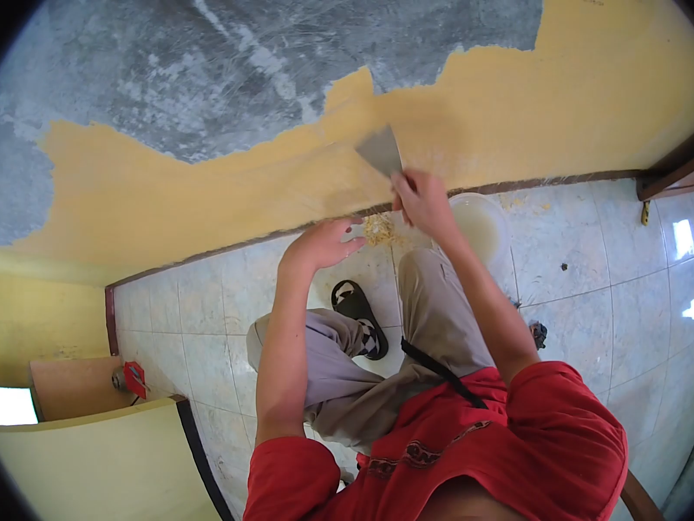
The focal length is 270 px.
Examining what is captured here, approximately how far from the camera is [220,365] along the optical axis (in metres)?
1.167

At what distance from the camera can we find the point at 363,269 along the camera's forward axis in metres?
0.923

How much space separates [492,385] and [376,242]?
0.601 m

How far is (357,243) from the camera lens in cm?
43.4

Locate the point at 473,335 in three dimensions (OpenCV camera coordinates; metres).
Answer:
(0.256, 0.153, 0.482)

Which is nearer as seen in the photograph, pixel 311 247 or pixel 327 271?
pixel 311 247

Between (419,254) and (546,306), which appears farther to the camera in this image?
(546,306)

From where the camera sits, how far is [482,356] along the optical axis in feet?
1.521

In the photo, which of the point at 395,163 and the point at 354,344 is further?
the point at 354,344

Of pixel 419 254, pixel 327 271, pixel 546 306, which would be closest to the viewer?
pixel 419 254

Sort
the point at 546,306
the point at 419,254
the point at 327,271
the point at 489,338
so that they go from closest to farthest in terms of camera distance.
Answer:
the point at 489,338 → the point at 419,254 → the point at 546,306 → the point at 327,271

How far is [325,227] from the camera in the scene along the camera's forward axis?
0.414 m

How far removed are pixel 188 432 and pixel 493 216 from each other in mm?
1906

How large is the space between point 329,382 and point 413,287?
290 mm

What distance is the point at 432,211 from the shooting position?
0.363 m

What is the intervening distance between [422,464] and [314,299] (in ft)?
2.520

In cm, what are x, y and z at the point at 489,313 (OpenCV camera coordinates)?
(20.9, 7.9, 34.7)

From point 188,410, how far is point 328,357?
4.797 ft

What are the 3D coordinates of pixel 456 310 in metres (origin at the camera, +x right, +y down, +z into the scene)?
(0.226, 0.104, 0.511)

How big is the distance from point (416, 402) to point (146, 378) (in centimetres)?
218.0

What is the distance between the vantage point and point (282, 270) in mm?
372

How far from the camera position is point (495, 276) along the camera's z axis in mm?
746

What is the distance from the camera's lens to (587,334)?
61.5cm
